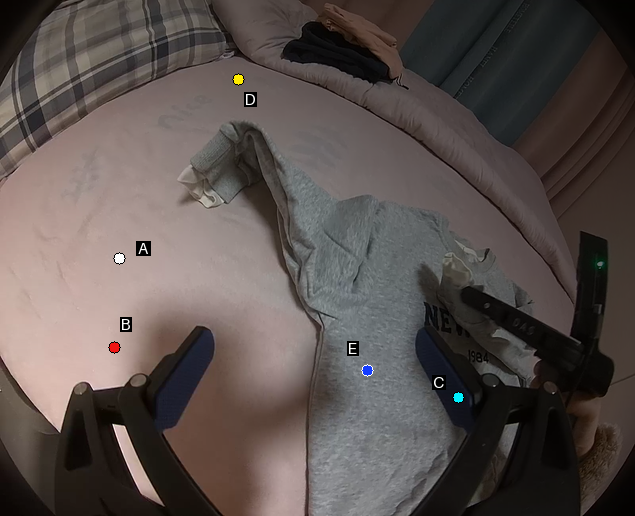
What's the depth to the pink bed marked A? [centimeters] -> approximately 16.7 centimetres
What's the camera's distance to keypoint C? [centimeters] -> approximately 6.7 centimetres
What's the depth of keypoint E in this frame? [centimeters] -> approximately 19.1 centimetres
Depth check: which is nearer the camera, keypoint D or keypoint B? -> keypoint B
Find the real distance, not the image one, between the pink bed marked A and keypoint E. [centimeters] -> approximately 23.9 centimetres
